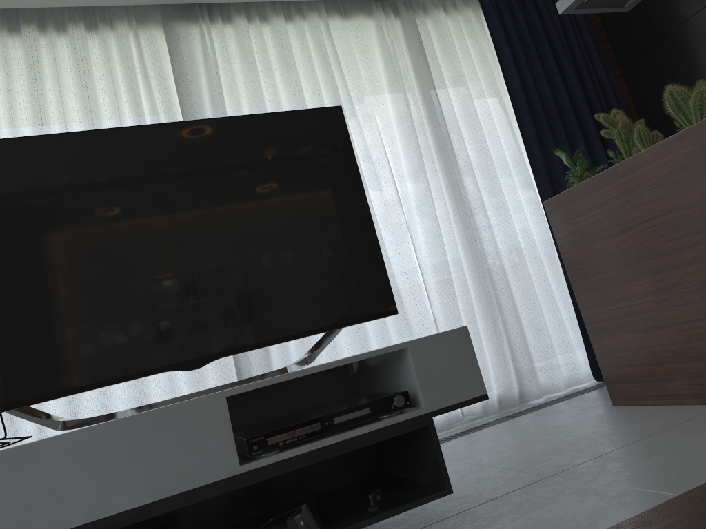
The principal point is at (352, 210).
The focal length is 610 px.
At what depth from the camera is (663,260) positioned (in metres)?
2.33

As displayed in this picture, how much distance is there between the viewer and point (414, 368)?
5.24 ft

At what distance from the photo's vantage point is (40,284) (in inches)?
61.4

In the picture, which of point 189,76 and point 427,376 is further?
point 189,76

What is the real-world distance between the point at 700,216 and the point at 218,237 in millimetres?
1671

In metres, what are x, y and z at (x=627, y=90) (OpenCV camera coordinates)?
(1.90, -0.83, 4.23)

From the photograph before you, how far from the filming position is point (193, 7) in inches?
136

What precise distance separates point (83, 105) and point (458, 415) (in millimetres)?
2513

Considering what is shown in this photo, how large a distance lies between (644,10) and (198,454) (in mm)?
3931

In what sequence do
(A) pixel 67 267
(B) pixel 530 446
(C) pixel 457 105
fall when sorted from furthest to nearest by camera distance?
1. (C) pixel 457 105
2. (B) pixel 530 446
3. (A) pixel 67 267

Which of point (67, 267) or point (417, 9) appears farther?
point (417, 9)

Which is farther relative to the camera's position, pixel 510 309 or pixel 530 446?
pixel 510 309

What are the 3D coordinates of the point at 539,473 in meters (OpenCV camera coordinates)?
(0.59, 0.84, 1.94)

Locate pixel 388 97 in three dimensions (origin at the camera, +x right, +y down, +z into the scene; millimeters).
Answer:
(218, -693, 3741)

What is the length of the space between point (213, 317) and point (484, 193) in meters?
2.43

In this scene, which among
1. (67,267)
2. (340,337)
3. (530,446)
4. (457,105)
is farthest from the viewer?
(457,105)

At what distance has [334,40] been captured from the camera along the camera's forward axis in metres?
3.71

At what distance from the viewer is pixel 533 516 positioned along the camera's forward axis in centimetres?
156

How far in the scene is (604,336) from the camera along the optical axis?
8.80 feet

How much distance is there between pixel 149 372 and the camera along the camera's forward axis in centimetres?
157

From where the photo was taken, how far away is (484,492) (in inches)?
74.4

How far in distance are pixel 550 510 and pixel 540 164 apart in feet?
8.47

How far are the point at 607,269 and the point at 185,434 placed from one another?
193cm
